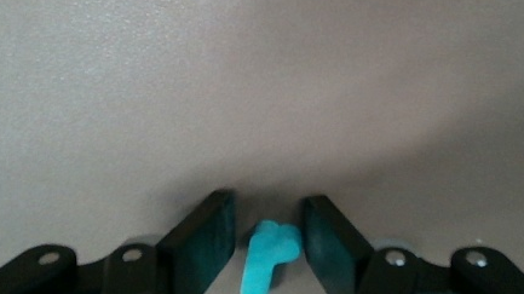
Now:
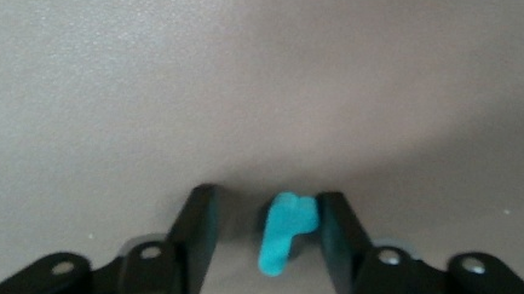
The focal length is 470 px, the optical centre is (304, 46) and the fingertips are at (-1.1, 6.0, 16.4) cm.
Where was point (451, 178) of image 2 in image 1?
[436, 184]
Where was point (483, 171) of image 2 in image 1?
[466, 174]
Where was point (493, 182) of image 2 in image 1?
[476, 185]
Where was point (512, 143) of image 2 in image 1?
[494, 145]
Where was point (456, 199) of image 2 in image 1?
[441, 205]
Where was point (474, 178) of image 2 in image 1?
[458, 182]
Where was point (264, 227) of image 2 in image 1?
[245, 255]
